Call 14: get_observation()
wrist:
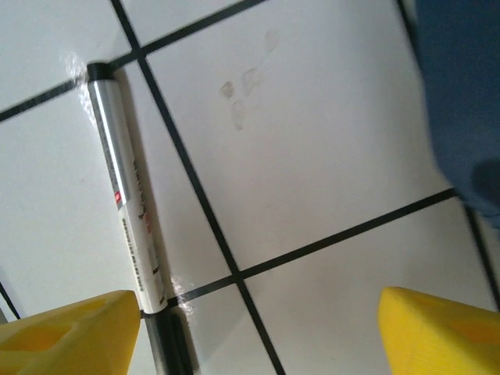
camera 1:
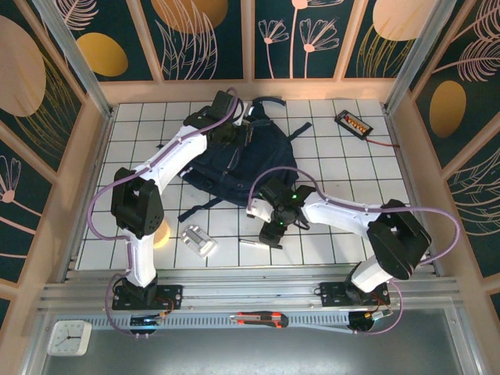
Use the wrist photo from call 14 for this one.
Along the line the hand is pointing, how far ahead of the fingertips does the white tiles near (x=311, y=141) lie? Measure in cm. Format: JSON {"result_cm": 5.1}
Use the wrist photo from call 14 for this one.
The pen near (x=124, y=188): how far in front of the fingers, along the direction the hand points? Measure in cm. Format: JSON {"result_cm": 4.1}
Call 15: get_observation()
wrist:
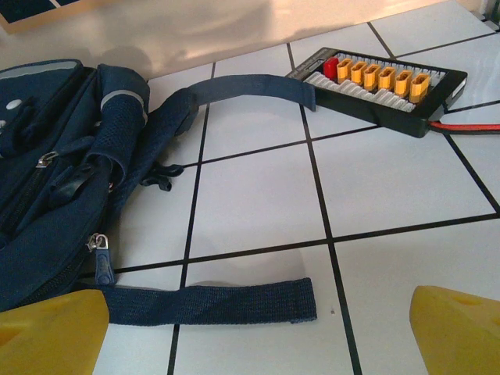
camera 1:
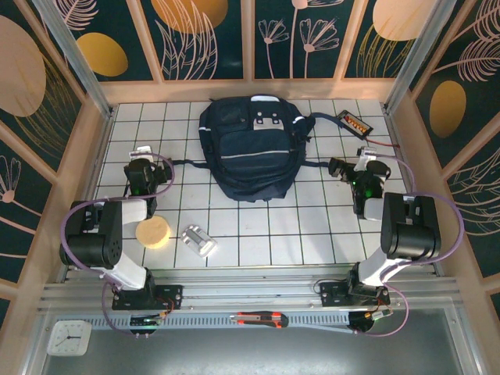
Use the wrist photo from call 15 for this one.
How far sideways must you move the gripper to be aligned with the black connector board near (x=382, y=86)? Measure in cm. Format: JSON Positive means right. {"right_cm": 10.9}
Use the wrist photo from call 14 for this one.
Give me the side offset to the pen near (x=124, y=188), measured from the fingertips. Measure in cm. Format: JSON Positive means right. {"right_cm": -5.2}
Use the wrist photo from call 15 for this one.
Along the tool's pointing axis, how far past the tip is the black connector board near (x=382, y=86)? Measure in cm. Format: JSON {"result_cm": 20.1}
